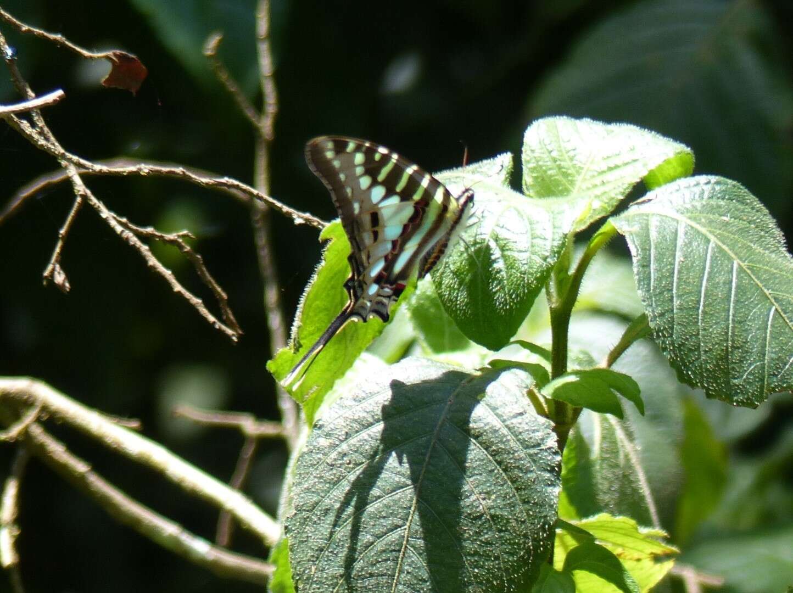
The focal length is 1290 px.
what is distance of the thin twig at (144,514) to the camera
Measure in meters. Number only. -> 0.337
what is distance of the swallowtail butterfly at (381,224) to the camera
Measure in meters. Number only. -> 0.284
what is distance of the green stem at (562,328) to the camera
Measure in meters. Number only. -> 0.262
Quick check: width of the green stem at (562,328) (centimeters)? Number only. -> 0.4
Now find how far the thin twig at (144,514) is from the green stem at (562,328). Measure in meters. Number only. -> 0.134
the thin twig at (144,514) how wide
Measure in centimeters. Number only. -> 0.7
